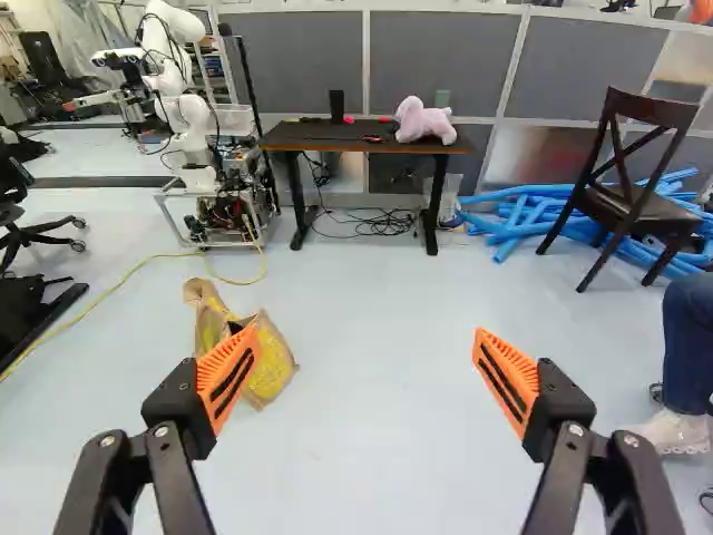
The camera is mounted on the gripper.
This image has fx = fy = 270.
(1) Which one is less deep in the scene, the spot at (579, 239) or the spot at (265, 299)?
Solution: the spot at (265, 299)
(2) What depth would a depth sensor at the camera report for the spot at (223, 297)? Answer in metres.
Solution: 1.39m
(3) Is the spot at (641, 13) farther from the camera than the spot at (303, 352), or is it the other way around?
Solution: the spot at (641, 13)
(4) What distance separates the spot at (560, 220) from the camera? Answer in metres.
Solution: 1.52m
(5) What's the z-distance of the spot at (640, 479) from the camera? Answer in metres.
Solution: 0.09m
